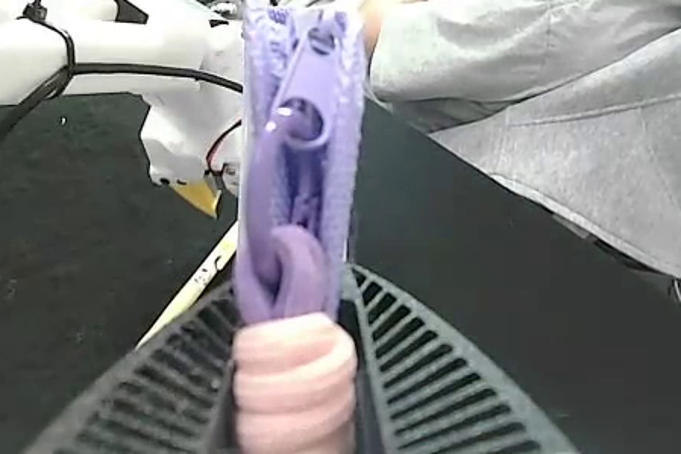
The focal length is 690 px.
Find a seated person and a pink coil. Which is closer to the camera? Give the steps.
Seated person: at (583, 31), depth ~ 65.8 cm
Pink coil: at (293, 390), depth ~ 10.2 cm
Comparison: 10.2 < 65.8
Closer: pink coil
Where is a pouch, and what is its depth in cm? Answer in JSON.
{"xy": [293, 161], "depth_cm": 10.9}
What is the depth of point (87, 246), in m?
0.433
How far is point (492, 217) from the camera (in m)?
0.557
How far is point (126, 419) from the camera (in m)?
0.096
